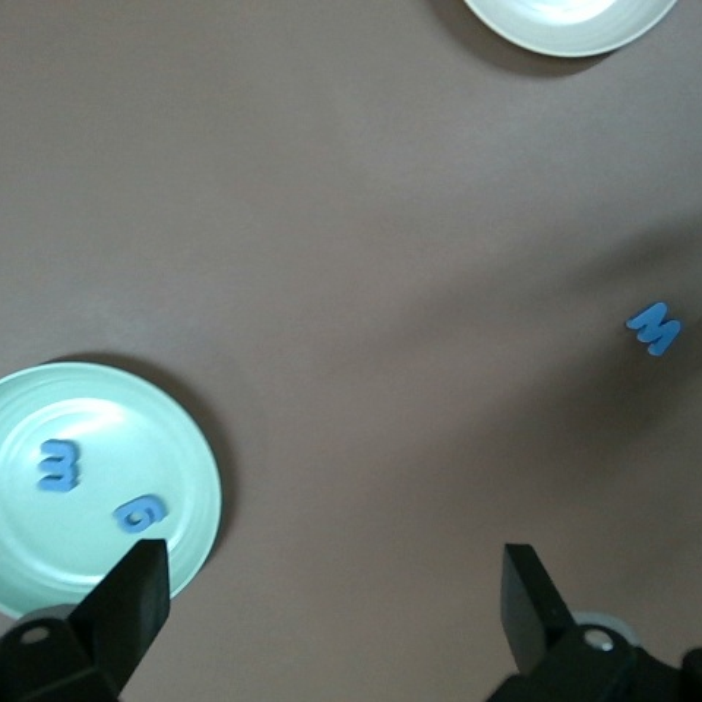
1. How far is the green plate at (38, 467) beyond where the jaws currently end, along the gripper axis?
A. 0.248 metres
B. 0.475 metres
A
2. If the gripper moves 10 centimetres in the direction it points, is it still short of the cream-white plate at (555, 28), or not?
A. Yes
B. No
A
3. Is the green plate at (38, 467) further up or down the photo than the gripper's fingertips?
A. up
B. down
A
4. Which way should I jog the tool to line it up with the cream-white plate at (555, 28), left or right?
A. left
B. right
B
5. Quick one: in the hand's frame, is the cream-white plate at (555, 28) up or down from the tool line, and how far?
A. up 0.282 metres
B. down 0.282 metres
A
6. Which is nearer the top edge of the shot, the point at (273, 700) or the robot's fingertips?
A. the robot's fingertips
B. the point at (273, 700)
A
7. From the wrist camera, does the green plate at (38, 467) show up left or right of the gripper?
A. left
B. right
A
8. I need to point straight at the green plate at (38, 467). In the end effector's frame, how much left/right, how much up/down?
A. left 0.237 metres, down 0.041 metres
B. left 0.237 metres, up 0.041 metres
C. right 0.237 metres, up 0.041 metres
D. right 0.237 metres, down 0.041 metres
A
